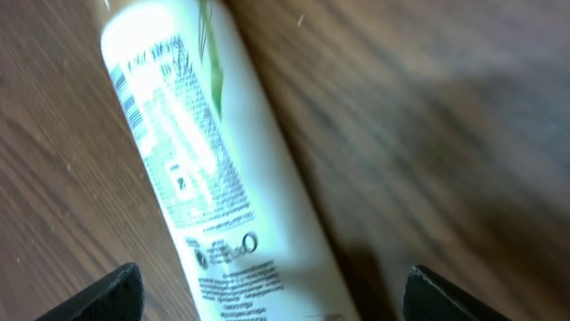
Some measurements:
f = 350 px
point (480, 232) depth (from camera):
11.6 cm
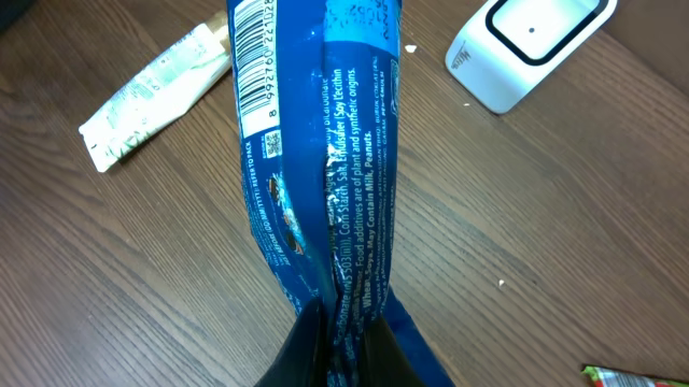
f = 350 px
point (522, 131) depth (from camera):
37.0 cm
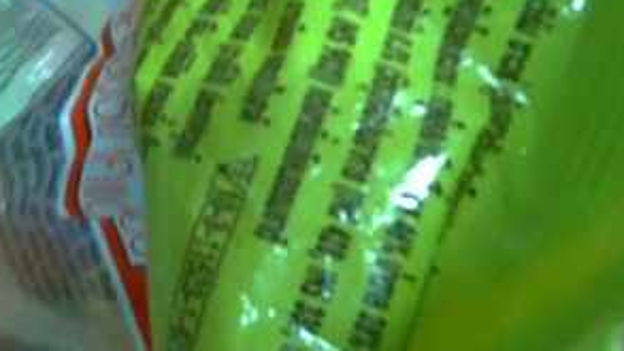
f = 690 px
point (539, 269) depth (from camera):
6.5 cm
